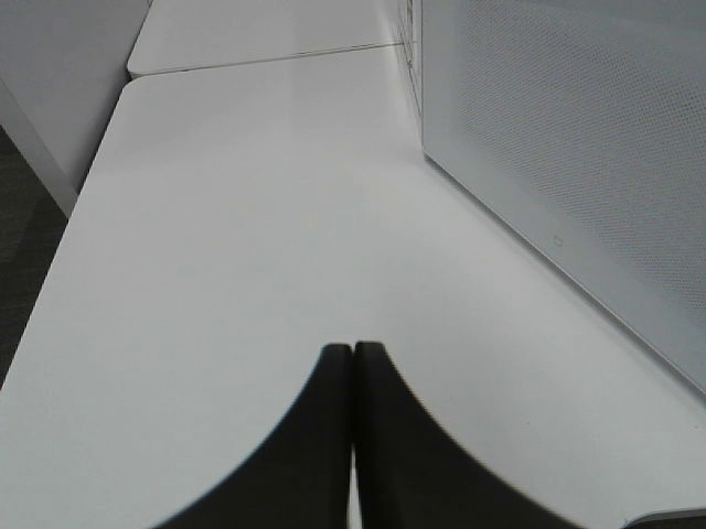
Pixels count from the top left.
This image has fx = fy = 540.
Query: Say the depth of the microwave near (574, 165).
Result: 36.2 centimeters
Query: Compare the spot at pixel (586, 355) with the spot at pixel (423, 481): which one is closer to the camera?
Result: the spot at pixel (423, 481)
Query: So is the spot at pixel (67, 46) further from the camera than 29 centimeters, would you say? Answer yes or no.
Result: yes
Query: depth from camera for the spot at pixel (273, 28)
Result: 77.8 centimeters
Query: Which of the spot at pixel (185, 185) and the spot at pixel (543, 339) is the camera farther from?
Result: the spot at pixel (185, 185)
